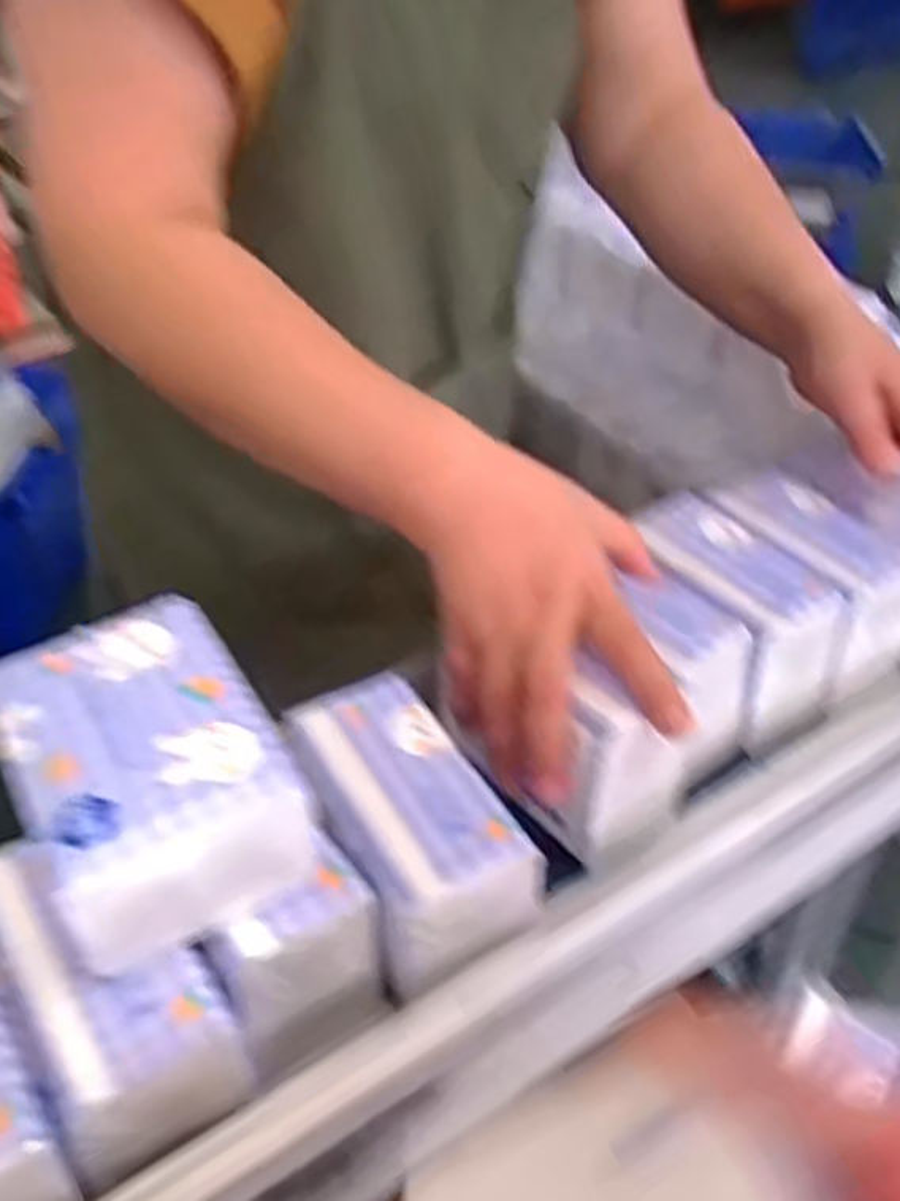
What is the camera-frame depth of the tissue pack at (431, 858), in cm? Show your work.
Edges: (366, 679), (479, 957)
Real span parallel to the image plane ≈ 13.5 cm
Apparent span = √((479 − 366)² + (957 − 679)²) = 300 px
Focal length ≈ 1040 px
Distance = focal length × real span / apparent span = 1040 × 13.5 / 300 = 46.8 cm
